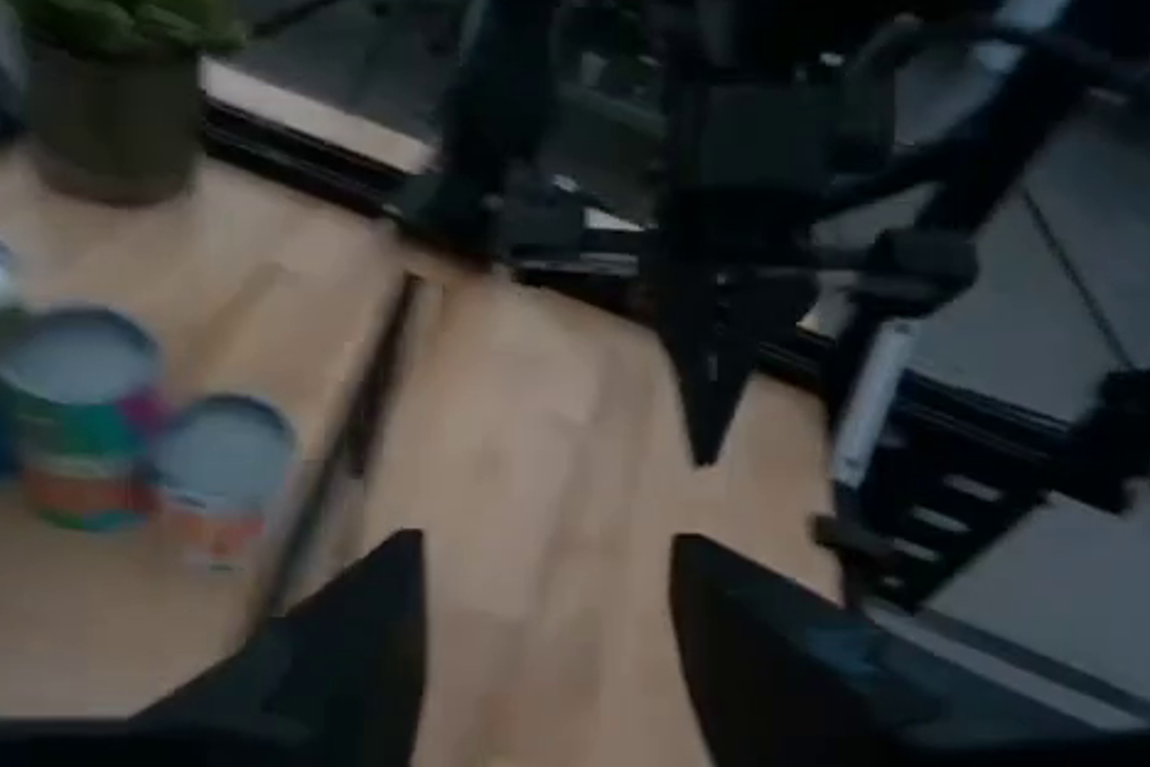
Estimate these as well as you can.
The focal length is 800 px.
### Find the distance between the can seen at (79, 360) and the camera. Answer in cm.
33cm, roughly.

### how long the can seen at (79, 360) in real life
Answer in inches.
Approximately 4in.

